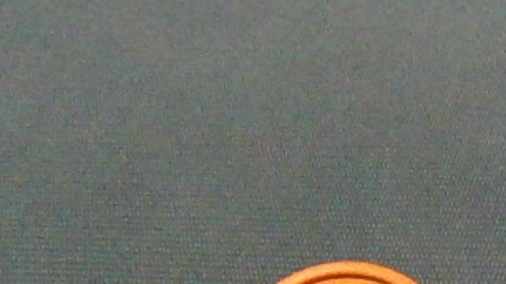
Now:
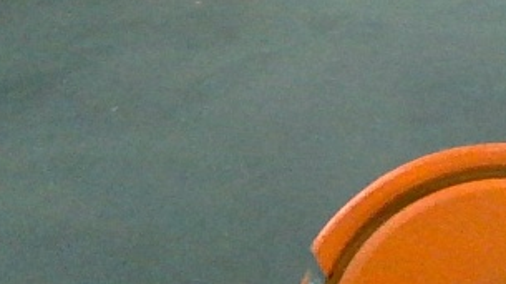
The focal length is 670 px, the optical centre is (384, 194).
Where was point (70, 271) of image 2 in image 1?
[5, 255]
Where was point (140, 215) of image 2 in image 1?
[122, 109]
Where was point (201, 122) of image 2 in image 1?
out of view
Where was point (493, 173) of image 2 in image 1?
moved
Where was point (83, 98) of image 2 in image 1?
out of view
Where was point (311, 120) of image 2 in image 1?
out of view
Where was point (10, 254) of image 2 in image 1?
out of view
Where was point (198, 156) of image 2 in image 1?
out of view
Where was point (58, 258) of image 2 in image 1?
out of view
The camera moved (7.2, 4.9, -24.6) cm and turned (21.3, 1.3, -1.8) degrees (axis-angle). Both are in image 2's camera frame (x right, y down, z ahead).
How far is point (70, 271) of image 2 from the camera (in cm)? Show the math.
Same point in image 1: (5, 255)
Lens distortion: small
With the camera's turn undone = (5, 255) rotated by (-21.3, -1.3, 1.8) degrees = (-65, 516)
Parallax in y = 516 - 271 = 245 px
Pixels from centre = 516 - 194 = 322 px
Depth = (focal length · move down - pixels from centre · move ahead) / parallax = (670 · 4.9 - 322 · (-24.6)) / 245 = (3283 - (-7921.2)) / 245 = 11204.2 / 245 = 45.7 cm
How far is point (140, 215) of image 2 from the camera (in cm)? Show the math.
Same point in image 1: (122, 109)
Lens distortion: small
With the camera's turn undone = (122, 109) rotated by (-21.3, -1.3, 1.8) degrees = (97, 353)
Parallax in y = 353 - 215 = 138 px
Pixels from centre = 353 - 194 = 159 px
Depth = (focal length · move down - pixels from centre · move ahead) / parallax = (670 · 4.9 - 159 · (-24.6)) / 138 = (3283 - (-3911.4)) / 138 = 7194.4 / 138 = 52.1 cm
